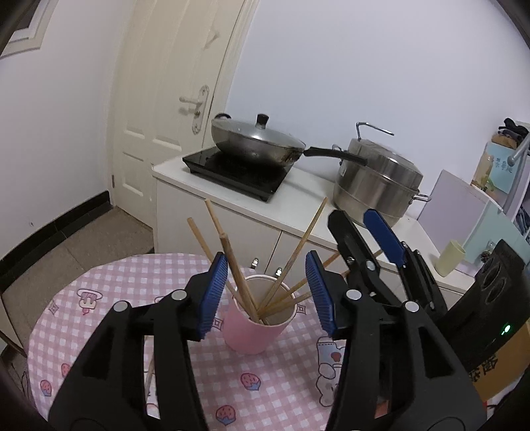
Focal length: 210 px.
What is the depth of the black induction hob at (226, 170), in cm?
58.2
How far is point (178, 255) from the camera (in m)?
0.38
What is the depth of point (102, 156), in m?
1.17
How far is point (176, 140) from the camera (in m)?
1.01
